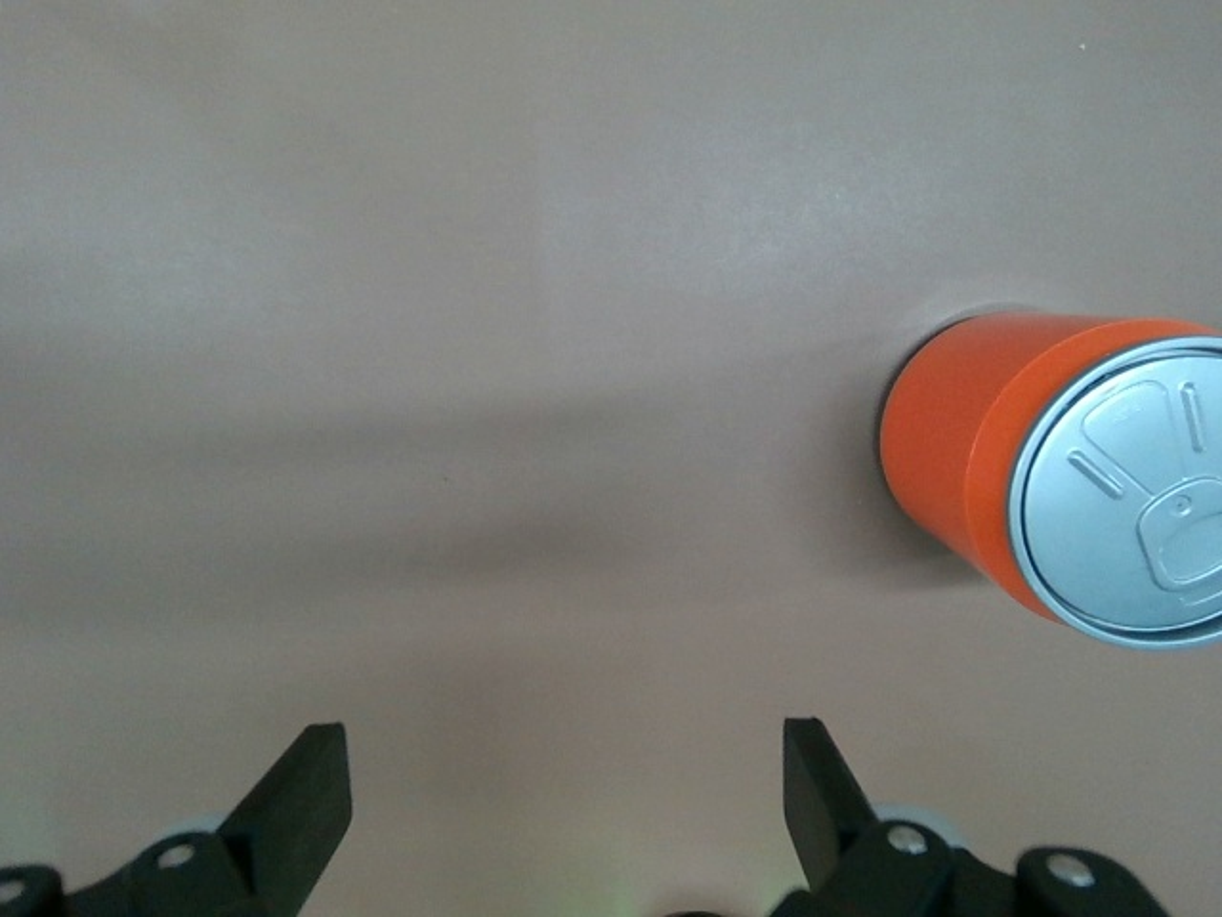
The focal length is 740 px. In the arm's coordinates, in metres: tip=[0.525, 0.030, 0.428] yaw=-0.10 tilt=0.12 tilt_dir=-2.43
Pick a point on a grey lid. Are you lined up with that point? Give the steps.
Grey lid: at (1117, 472)
Going straight down, the gripper lands at: (641, 427)
Offset right in the picture ≈ 0.249 m
Offset up in the picture ≈ 0.009 m, after correcting for the viewing angle (in raw pixels, the point is below the landing spot)
Picture right, in the arm's axes = (cos(yaw), sin(yaw)) = (cos(-0.10), sin(-0.10)) = (0.995, -0.100)
Picture up, in the arm's axes = (-sin(yaw), cos(yaw)) = (0.100, 0.995)
Move = offset right × picture right + offset up × picture up = 0.249 × (0.995, -0.100) + 0.009 × (0.100, 0.995) = (0.249, -0.016) m
Target = tip + move = (0.525, 0.030) + (0.249, -0.016) = (0.774, 0.014) m
Length of the move = √(0.249² + (-0.016)²) = 0.250 m
Lined up (within 0.02 m)? 0.250 ≥ 0.02, so no
